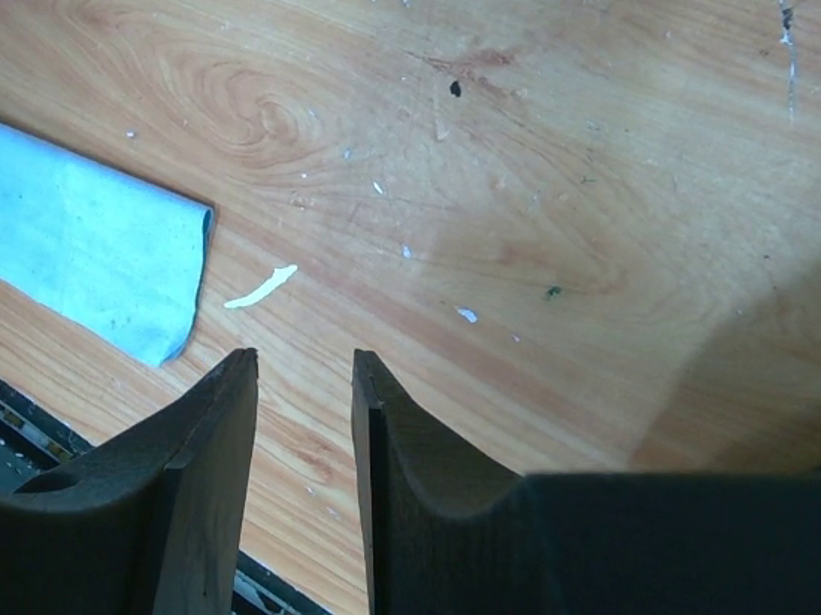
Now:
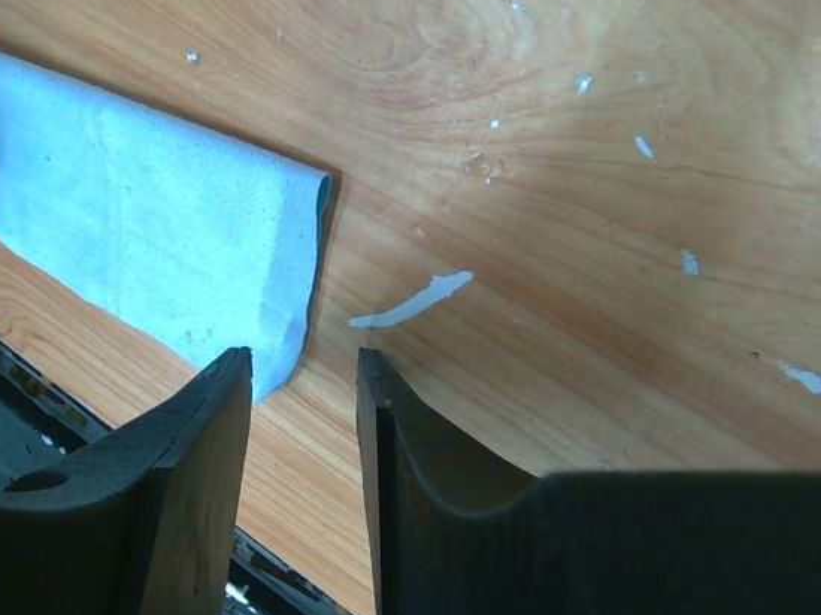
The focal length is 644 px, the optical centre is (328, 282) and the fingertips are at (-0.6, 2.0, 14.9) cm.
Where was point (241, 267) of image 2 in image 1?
[153, 270]
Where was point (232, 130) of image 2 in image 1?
[153, 180]
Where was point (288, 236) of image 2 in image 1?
[185, 248]
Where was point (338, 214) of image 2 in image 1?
[217, 232]
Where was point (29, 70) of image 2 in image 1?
[17, 136]
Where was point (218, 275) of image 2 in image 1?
[137, 277]
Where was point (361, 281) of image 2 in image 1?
[232, 276]
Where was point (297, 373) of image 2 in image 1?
[189, 345]
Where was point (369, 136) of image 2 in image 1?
[236, 183]
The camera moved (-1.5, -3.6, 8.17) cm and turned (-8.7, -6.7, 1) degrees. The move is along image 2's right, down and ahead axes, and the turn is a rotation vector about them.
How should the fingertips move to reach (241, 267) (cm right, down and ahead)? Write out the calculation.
Same point in image 1: (153, 270)
Lens distortion: small
Corrected for the turn = (153, 270) rotated by (8.7, 6.7, -1) degrees = (229, 175)
Shift in y = 175 - 267 = -92 px
Pixels from centre = 175 - 282 = -107 px
Depth = (focal length * move down - pixels from centre * move ahead) / shift = (644 * (-3.6) - (-107) * 8.17) / (-92) = (-2318.4 - (-874.19)) / (-92) = -1444.21 / (-92) = 15.7 cm
Right of the camera = (x - centre x) * depth / focal length = (241 - 328) * 15.7 / 644 = -2.1 cm
Down from the camera = (y - centre y) * depth / focal length = (267 - 282) * 15.7 / 644 = -0.4 cm
From the fingertips = (right, down, depth) - fingertips = (-2.1, -0.4, 15.7) - (-0.6, 2.0, 14.9) = (-1.5, -2.4, 0.8) cm
Between the fingers? no
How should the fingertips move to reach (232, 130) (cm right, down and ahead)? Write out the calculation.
Same point in image 1: (153, 180)
Lens distortion: small
Corrected for the turn = (153, 180) rotated by (8.7, 6.7, -1) degrees = (224, 83)
Shift in y = 83 - 130 = -47 px
Pixels from centre = 83 - 282 = -199 px
Depth = (focal length * move down - pixels from centre * move ahead) / shift = (644 * (-3.6) - (-199) * 8.17) / (-47) = (-2318.4 - (-1625.83)) / (-47) = -692.57 / (-47) = 14.7 cm
Right of the camera = (x - centre x) * depth / focal length = (232 - 328) * 14.7 / 644 = -2.2 cm
Down from the camera = (y - centre y) * depth / focal length = (130 - 282) * 14.7 / 644 = -3.5 cm
From the fingertips = (right, down, depth) - fingertips = (-2.2, -3.5, 14.7) - (-0.6, 2.0, 14.9) = (-1.6, -5.5, -0.2) cm
Between the fingers? no
